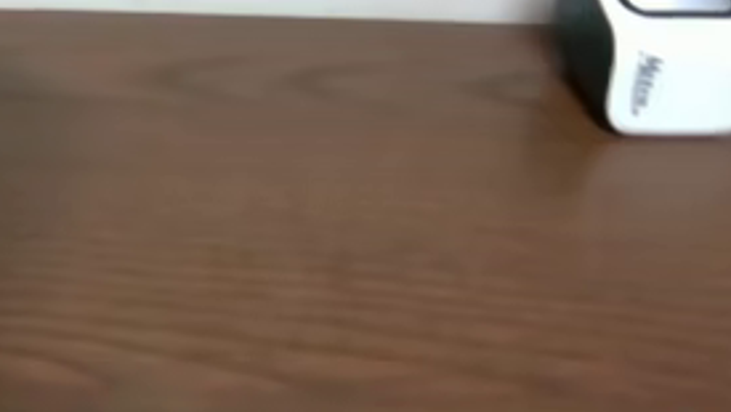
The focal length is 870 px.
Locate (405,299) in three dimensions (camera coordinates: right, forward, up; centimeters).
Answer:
(1.5, 37.2, -3.8)

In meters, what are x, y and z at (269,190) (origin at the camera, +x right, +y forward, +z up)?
(-0.048, 0.426, 0.008)

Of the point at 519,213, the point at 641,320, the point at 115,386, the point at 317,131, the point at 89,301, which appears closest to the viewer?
the point at 115,386

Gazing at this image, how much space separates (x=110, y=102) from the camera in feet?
1.562

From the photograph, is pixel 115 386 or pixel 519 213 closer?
pixel 115 386

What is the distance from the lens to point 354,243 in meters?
0.400

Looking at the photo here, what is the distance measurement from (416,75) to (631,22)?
125mm

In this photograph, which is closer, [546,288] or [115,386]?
[115,386]

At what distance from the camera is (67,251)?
0.369 metres

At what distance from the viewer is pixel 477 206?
1.433ft

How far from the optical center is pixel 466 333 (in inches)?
14.21

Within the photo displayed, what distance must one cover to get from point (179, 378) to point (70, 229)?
0.104 meters

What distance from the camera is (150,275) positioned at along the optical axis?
14.30 inches

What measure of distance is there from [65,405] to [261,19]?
35.5 cm

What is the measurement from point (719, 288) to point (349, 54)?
0.852 ft

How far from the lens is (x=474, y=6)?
0.621 m

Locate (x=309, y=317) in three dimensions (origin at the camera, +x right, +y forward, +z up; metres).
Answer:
(-0.024, 0.357, -0.045)

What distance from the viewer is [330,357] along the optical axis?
341 mm

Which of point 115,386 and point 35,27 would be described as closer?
point 115,386

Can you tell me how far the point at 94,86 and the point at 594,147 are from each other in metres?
0.283

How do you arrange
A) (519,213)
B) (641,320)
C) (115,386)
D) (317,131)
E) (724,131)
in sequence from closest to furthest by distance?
(115,386) < (641,320) < (519,213) < (317,131) < (724,131)

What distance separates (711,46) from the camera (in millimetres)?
489

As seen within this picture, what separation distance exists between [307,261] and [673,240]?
173 millimetres
